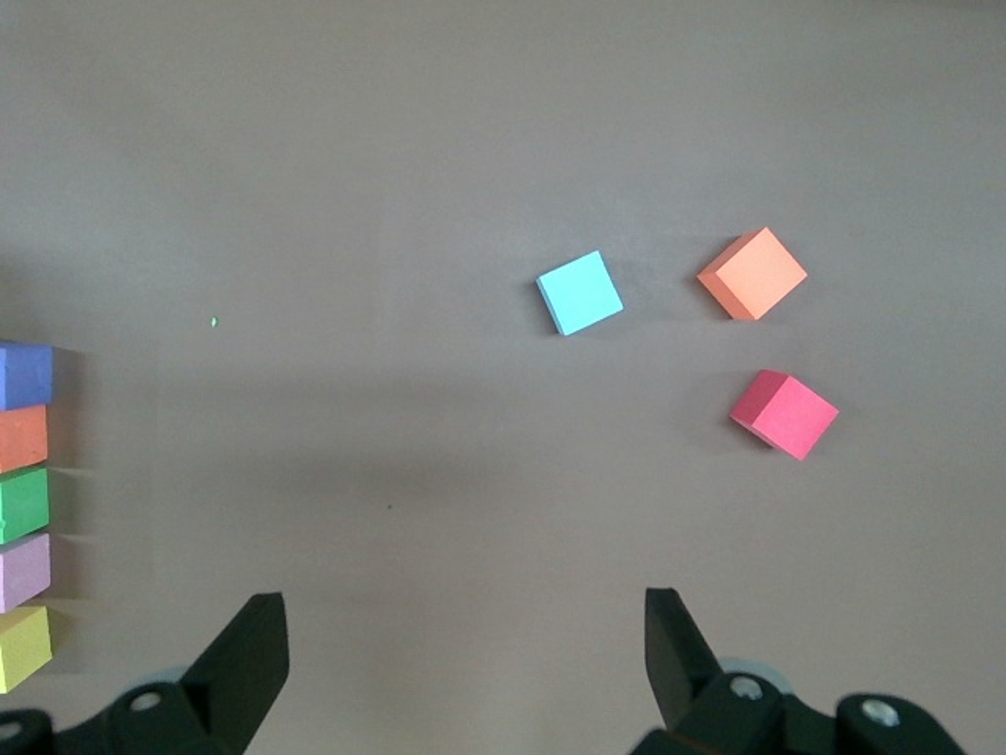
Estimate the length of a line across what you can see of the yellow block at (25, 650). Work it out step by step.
Real span ≈ 7.0 cm
Endpoints: (25, 607), (25, 678)
Apparent span = 678 - 607 = 71 px
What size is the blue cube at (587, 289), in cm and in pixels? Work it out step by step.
Real span ≈ 6.2 cm
Endpoints: (549, 307), (611, 279)
Apparent span = √((611 - 549)² + (307 - 279)²) = 68 px
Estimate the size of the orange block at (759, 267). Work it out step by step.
Real span ≈ 7.3 cm
Endpoints: (721, 302), (783, 247)
Apparent span = √((783 - 721)² + (302 - 247)²) = 83 px
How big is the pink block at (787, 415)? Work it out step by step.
Real span ≈ 8.2 cm
Endpoints: (748, 387), (819, 438)
Apparent span = √((819 - 748)² + (438 - 387)²) = 87 px
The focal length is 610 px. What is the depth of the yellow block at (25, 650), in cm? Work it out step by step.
Depth = focal length · real span / apparent span = 610 · 7.0 / 71 = 60.1 cm
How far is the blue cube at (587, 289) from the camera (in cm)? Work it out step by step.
Depth = focal length · real span / apparent span = 610 · 6.2 / 68 = 55.6 cm
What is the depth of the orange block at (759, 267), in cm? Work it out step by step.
Depth = focal length · real span / apparent span = 610 · 7.3 / 83 = 53.7 cm
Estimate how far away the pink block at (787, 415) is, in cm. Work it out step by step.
Depth = focal length · real span / apparent span = 610 · 8.2 / 87 = 57.5 cm
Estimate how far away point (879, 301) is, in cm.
61.7
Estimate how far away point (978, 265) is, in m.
0.61
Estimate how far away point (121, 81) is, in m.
0.59
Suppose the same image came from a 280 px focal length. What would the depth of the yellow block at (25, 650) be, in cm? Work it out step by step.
Depth = focal length · real span / apparent span = 280 · 7.0 / 71 = 27.6 cm
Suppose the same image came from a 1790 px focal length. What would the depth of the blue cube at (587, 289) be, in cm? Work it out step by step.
Depth = focal length · real span / apparent span = 1790 · 6.2 / 68 = 163.2 cm
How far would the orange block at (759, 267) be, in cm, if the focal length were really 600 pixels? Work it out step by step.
Depth = focal length · real span / apparent span = 600 · 7.3 / 83 = 52.8 cm
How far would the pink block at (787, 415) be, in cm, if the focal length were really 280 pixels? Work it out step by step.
Depth = focal length · real span / apparent span = 280 · 8.2 / 87 = 26.4 cm
